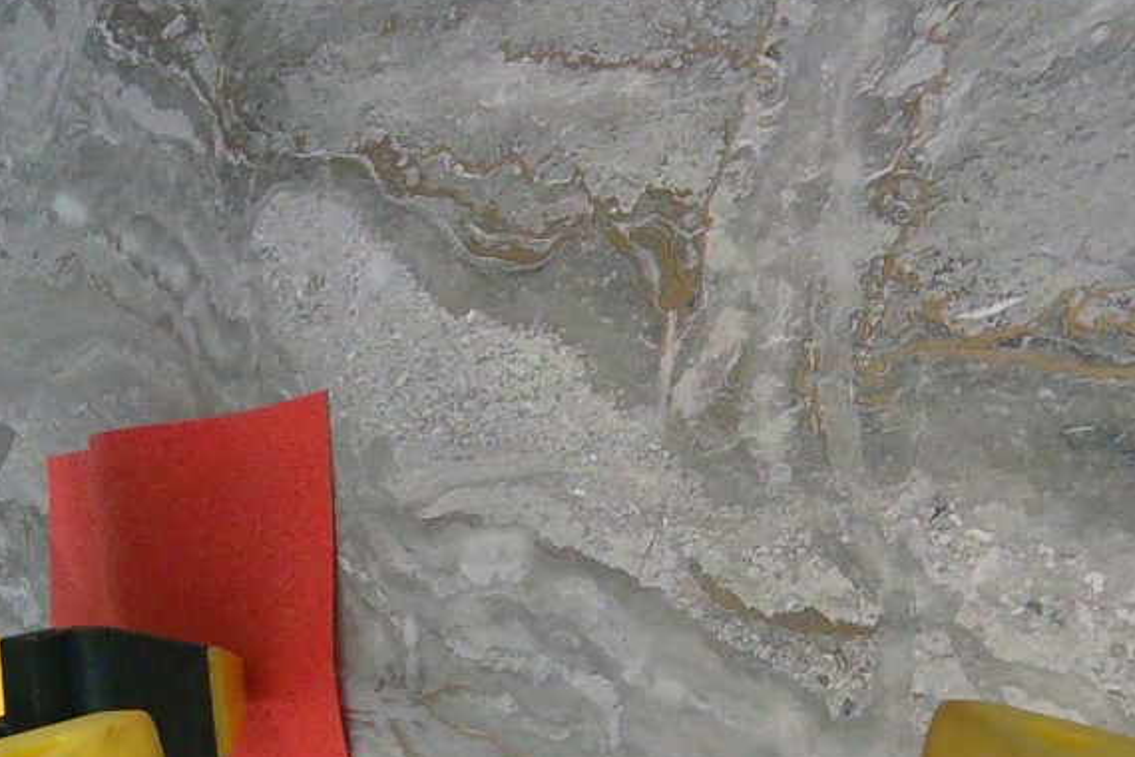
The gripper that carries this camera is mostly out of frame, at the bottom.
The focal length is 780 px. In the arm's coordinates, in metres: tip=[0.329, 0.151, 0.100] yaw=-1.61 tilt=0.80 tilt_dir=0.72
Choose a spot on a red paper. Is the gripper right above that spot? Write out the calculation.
Red paper: pixel (190, 528)
Where the gripper would land: (776, 651)
Gap right in the picture ≈ -0.211 m
Gap up in the picture ≈ 0.029 m
Picture right, in the arm's axes = (cos(yaw), sin(yaw)) = (cos(-1.61), sin(-1.61)) = (-0.039, -0.999)
Picture up, in the arm's axes = (-sin(yaw), cos(yaw)) = (0.999, -0.039)
Move = gap right · picture right + gap up · picture up = -0.211 · (-0.039, -0.999) + 0.029 · (0.999, -0.039) = (0.037, 0.210) m
New position = tip + move = (0.329, 0.151) + (0.037, 0.210) = (0.366, 0.361) m
Distance to move = √(0.037² + 0.210²) = 0.213 m
Lined up (within 0.02 m)? 0.213 ≥ 0.02, so no
